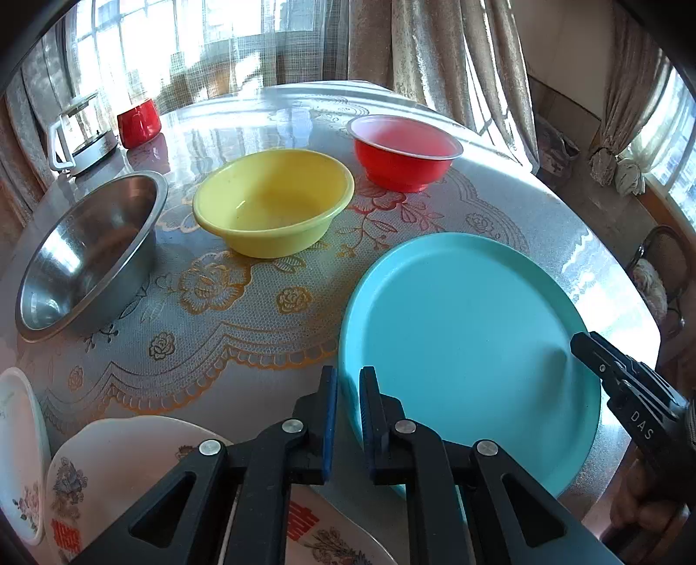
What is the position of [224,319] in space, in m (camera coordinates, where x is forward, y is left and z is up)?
(0.156, 0.076, -0.010)

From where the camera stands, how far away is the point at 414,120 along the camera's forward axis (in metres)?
0.245

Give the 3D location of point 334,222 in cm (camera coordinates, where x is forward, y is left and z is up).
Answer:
(21.0, 0.9, 6.5)

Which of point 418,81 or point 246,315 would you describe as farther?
point 418,81

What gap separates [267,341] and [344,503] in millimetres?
99

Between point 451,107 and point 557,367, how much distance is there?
0.935m

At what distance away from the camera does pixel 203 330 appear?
150 millimetres

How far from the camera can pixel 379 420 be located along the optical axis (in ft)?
0.267

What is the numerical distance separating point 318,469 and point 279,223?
17.9cm

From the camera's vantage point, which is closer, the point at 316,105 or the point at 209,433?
the point at 209,433

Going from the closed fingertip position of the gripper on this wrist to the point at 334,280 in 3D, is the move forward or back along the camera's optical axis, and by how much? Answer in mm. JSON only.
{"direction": "forward", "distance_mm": 48}

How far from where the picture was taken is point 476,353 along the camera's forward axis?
152mm

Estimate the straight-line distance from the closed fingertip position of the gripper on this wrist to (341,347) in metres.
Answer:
0.014

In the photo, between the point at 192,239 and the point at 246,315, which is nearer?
the point at 246,315

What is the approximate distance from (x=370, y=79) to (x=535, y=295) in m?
0.948

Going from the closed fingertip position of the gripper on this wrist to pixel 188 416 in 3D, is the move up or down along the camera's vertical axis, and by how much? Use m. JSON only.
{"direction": "down", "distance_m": 0.028}

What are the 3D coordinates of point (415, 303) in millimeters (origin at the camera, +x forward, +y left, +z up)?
(168, -45, 0)

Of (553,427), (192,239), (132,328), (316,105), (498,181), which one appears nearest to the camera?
(553,427)

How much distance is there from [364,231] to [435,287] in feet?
0.237

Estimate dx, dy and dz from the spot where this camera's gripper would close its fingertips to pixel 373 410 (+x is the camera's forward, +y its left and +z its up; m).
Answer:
(-0.044, -0.010, -0.002)

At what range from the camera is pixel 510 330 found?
163 mm

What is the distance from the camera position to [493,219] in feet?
0.778

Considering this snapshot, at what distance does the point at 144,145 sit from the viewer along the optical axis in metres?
0.327

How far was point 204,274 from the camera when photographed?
17.3 cm

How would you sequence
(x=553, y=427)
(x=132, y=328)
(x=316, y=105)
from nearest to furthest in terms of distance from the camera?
(x=553, y=427)
(x=132, y=328)
(x=316, y=105)

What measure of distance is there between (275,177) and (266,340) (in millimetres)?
140

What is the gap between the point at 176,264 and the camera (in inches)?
6.97
